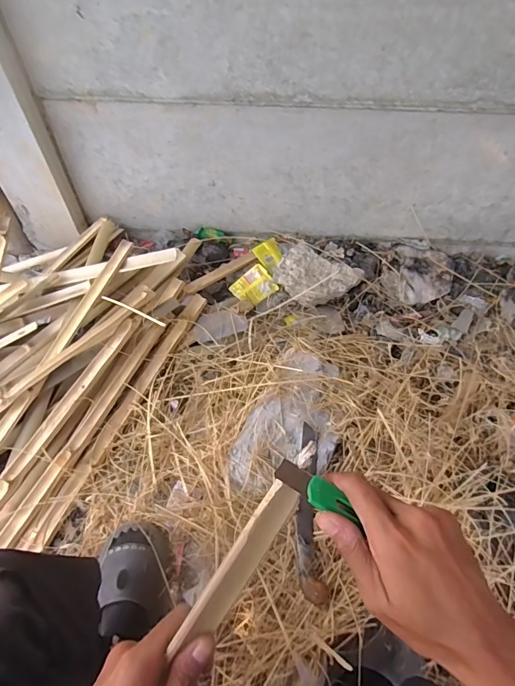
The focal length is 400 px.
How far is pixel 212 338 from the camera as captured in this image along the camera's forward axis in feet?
3.479

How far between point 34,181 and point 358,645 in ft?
4.181

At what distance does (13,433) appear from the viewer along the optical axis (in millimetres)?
850

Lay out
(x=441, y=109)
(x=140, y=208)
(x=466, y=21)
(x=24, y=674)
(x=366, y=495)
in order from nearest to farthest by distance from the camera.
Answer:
(x=366, y=495) → (x=24, y=674) → (x=466, y=21) → (x=441, y=109) → (x=140, y=208)

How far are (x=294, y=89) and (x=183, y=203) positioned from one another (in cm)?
44.6

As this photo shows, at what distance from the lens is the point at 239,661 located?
2.289ft

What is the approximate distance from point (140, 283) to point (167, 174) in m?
0.319

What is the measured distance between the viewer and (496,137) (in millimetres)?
972

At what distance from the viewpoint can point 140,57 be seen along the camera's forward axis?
0.875 meters

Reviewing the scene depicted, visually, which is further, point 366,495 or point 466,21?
point 466,21

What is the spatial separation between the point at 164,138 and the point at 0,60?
366 mm

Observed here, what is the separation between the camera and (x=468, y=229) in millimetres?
1189

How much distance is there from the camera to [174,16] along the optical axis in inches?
32.10

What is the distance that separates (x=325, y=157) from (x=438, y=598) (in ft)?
3.327

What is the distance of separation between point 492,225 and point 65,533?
1.364m

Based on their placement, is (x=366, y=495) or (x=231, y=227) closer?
(x=366, y=495)

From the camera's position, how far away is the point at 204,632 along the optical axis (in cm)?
29.6

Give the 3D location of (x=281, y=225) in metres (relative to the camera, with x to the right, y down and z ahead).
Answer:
(0.073, -0.361, 1.215)

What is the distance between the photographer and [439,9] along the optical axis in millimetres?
775

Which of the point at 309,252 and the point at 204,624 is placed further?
the point at 309,252

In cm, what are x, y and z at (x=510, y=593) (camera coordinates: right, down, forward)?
(46.0, 45.6, 71.8)

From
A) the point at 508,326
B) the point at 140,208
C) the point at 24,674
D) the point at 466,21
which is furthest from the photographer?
the point at 140,208

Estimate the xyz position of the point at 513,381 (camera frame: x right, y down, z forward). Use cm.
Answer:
(60.9, 9.1, 94.1)
